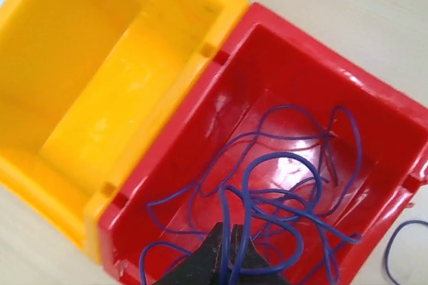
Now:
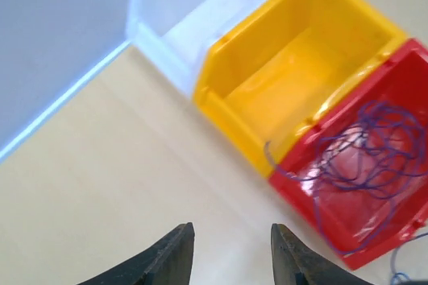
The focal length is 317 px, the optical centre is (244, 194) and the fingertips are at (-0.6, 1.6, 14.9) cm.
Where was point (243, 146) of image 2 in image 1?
[66, 230]
